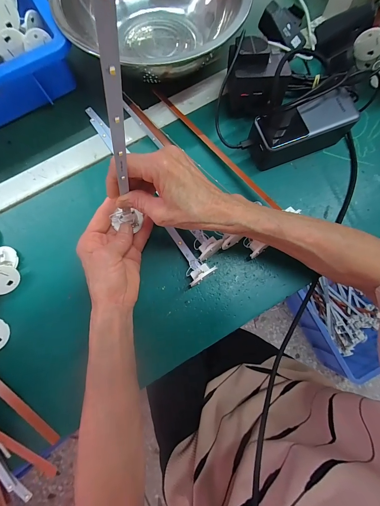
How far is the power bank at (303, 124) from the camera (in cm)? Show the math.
Edge pixels: (249, 148), (356, 109)
Actual span: about 15.4 cm
Apparent span = sqrt((356 - 249)^2 + (148 - 109)^2) = 114 px
Focal length: about 240 px
Distance from the camera = focal length * actual span / apparent span = 240 * 15.4 / 114 = 32.4 cm
